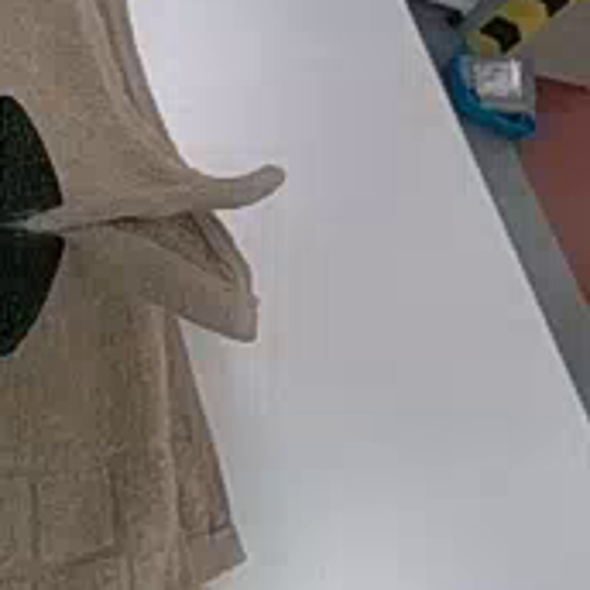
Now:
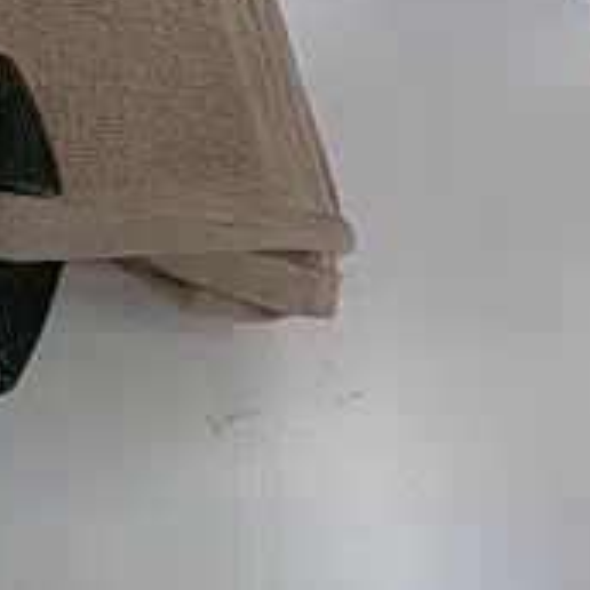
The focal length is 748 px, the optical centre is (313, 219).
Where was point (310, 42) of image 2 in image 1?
[229, 380]
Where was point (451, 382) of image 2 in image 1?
out of view
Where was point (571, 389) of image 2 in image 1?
out of view
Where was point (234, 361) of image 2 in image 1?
out of view
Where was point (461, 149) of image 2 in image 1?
[387, 453]
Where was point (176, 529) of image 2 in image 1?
out of view
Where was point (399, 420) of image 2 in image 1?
out of view
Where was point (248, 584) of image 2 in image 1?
out of view
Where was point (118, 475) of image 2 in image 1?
out of view
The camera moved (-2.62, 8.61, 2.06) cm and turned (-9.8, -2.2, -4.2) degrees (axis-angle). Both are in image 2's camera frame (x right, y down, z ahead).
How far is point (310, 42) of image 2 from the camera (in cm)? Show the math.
Same point in image 1: (229, 380)
Lens distortion: small
With the camera's turn undone = (229, 380) rotated by (9.8, 2.2, 4.2) degrees = (253, 244)
Parallax in y = 244 - 42 = 202 px
Pixels from centre = 244 - 219 = 25 px
Depth = (focal length * move down - pixels from centre * move ahead) / parallax = (748 * 8.61 - 25 * 2.06) / 202 = (6440.28 - 51.5) / 202 = 6388.78 / 202 = 31.6 cm
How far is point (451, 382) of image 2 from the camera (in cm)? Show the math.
Same point in image 1: out of view, so can't triangulate
Estimated depth: about 30.4 cm
